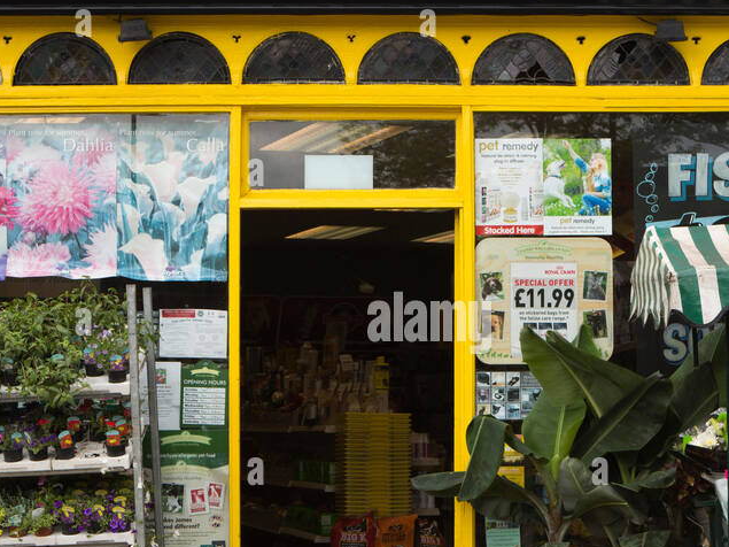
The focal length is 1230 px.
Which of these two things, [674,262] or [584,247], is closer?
[674,262]

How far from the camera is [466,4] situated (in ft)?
24.9

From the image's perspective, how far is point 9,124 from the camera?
776cm

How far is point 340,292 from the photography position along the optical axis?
36.0 feet

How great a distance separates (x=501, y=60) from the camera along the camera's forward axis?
7702 millimetres

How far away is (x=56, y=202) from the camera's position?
7.69m

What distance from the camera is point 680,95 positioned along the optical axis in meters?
7.63

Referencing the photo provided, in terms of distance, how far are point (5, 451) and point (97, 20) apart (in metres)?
2.73

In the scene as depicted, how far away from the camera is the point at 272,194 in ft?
25.1

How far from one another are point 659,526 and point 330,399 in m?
3.91

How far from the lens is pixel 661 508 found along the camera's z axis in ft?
22.6

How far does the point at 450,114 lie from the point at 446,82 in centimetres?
20

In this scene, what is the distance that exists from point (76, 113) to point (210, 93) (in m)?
0.84

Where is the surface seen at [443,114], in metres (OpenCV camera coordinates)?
(0.50, -0.98, 7.72)

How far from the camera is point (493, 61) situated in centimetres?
770

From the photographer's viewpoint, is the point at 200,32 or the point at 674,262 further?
the point at 200,32

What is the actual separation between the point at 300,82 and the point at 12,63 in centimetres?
177

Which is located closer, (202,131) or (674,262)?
(674,262)

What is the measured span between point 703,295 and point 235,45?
3.39 metres

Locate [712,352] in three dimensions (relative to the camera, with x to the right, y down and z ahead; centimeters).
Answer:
(199, 45, 691)

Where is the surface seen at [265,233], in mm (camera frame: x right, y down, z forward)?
(-826, -326, 10435)
